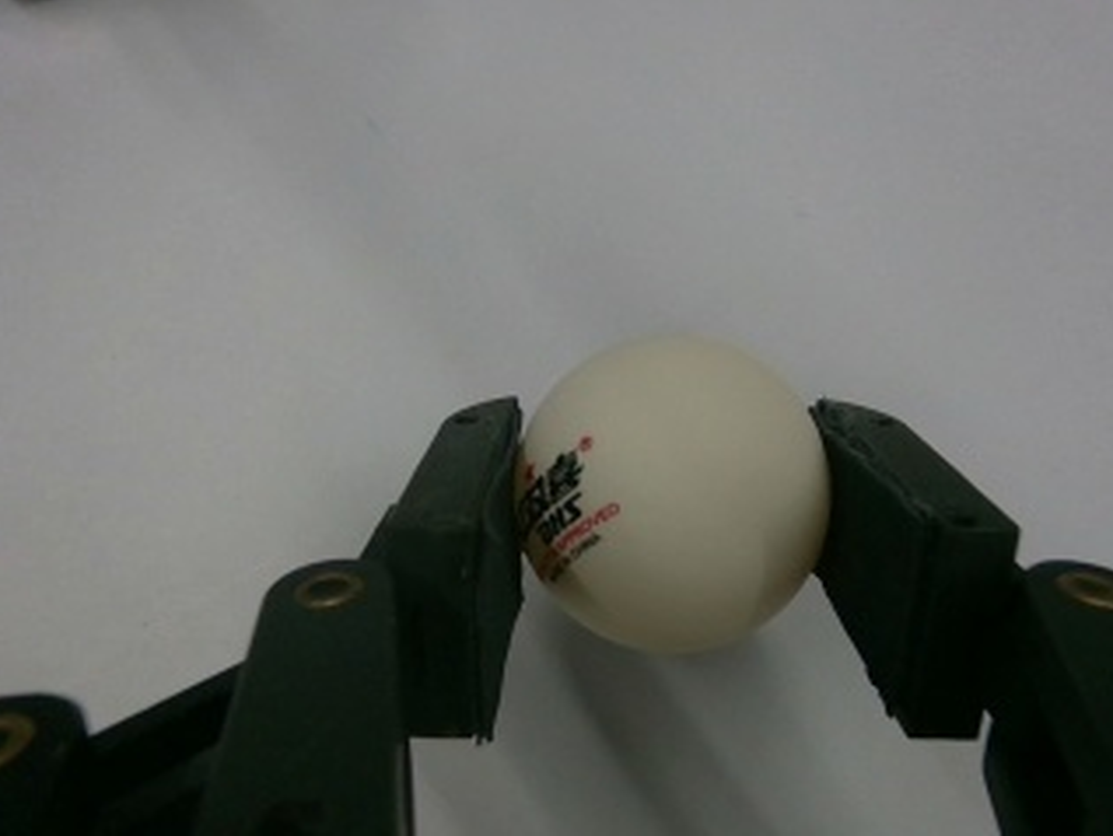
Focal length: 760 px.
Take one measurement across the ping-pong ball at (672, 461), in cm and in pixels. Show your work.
Actual size ≈ 3.2 cm
Endpoints: (672, 337), (672, 652)
Apparent size = 652 - 337 = 315 px
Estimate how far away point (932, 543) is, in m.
0.069
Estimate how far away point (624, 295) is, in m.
0.145
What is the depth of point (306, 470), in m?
0.127
